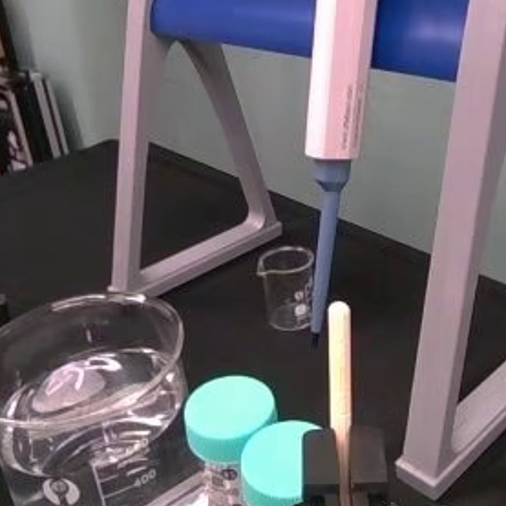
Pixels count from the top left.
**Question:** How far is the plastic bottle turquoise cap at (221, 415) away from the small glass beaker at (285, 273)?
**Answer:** 0.236 meters

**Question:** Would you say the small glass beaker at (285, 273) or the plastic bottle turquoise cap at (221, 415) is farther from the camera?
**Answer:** the small glass beaker

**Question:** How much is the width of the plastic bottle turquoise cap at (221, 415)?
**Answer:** 0.033 meters

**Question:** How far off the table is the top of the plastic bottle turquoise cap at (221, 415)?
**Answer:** 0.121 meters

